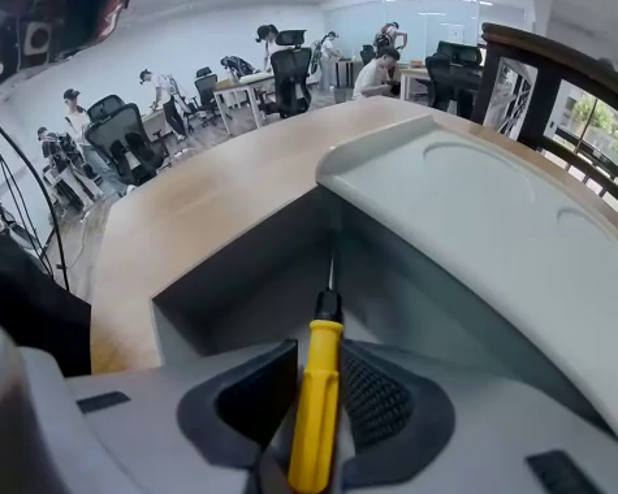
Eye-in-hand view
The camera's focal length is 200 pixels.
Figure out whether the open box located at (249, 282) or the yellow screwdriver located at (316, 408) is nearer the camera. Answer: Out of the yellow screwdriver located at (316, 408) and the open box located at (249, 282), closest to the camera is the yellow screwdriver.
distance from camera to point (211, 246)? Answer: Measured from the camera, point (211, 246) is 20.0 centimetres away.
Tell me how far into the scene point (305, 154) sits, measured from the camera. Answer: Along the camera's viewing axis, point (305, 154) is 30.1 centimetres out.
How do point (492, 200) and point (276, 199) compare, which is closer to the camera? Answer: The nearer to the camera, of point (492, 200) and point (276, 199), is point (492, 200).
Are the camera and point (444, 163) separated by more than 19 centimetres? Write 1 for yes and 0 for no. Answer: 0
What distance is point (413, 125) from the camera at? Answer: From the lens, point (413, 125) is about 14.1 centimetres away.
